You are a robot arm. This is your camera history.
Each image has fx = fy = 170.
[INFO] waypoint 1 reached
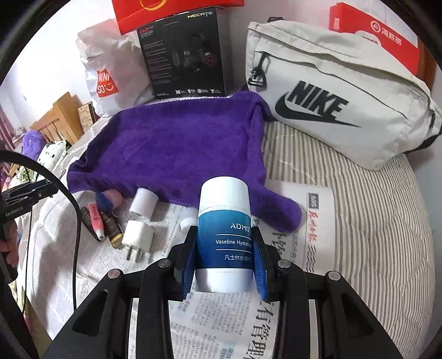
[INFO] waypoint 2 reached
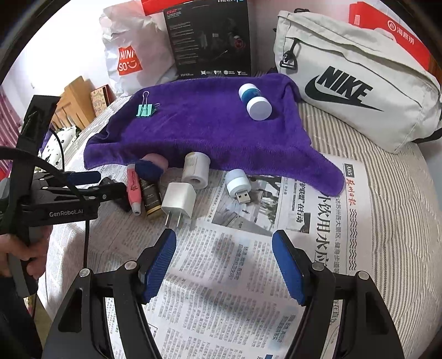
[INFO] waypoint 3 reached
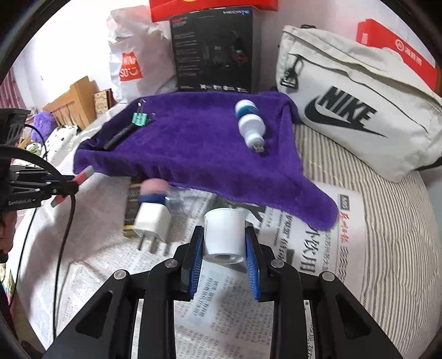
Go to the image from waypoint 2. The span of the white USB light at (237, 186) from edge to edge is 0.9 inches.
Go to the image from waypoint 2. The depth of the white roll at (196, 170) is 6.7 inches.
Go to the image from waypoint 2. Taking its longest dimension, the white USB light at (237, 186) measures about 1.4 inches.
